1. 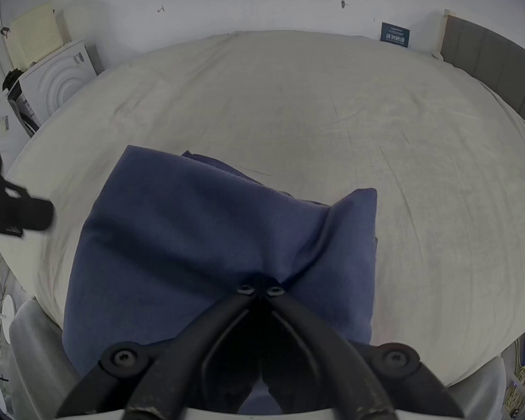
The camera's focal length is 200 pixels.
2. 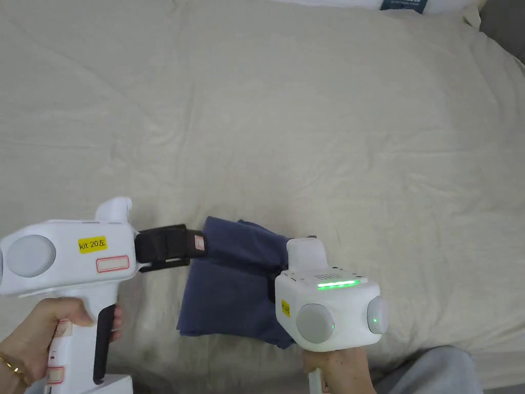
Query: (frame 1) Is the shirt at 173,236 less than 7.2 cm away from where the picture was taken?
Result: No
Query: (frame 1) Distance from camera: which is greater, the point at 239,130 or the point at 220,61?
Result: The point at 220,61
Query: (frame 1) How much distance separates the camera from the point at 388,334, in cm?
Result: 10.0 cm
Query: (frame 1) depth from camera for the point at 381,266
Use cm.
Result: 12.6 cm
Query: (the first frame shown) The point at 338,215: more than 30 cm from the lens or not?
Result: No
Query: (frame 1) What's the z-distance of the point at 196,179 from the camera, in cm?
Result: 12.9 cm
